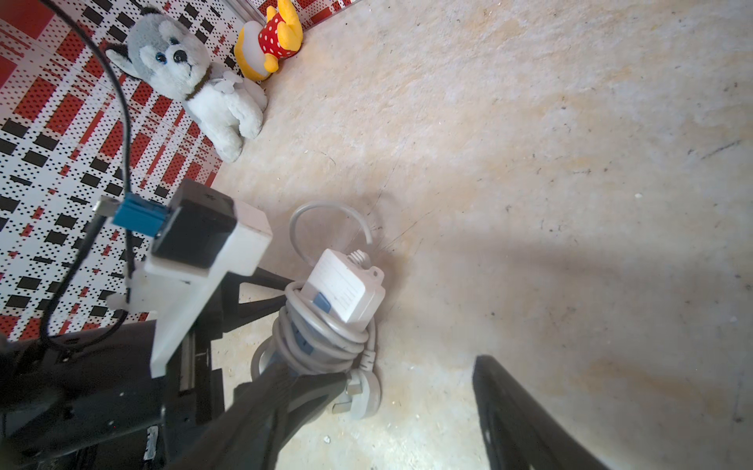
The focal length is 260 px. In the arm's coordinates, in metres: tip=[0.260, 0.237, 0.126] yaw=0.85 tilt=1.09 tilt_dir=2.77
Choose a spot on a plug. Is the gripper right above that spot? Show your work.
Plug: at (363, 394)
Spot straight below the gripper: (475, 388)
Offset right in the image: about -0.085 m
Offset up in the image: about -0.005 m
Image right, in the arm's axes = (cos(yaw), sin(yaw)) = (cos(0.85), sin(0.85)) = (0.660, 0.751)
Image up, in the arm's axes = (-sin(yaw), cos(yaw)) = (-0.751, 0.660)
Move = offset right * image right + offset up * image up = -0.085 * (0.660, 0.751) + (-0.005) * (-0.751, 0.660) = (-0.052, -0.067) m
Target = tip + move = (0.260, 0.237) + (-0.052, -0.067) = (0.208, 0.170) m
Length of the move = sqrt((-0.052)^2 + (-0.067)^2) = 0.085 m
Lined up (within 0.02 m)? 0.085 >= 0.02, so no
